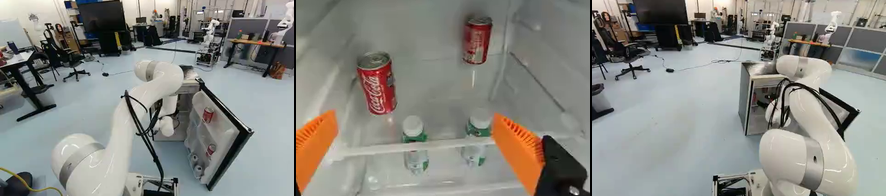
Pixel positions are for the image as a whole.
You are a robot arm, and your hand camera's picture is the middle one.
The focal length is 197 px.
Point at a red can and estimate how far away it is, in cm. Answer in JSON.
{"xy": [378, 84], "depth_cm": 31.1}
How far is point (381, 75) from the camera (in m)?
0.30
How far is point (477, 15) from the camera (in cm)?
46.0
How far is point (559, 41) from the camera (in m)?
0.34
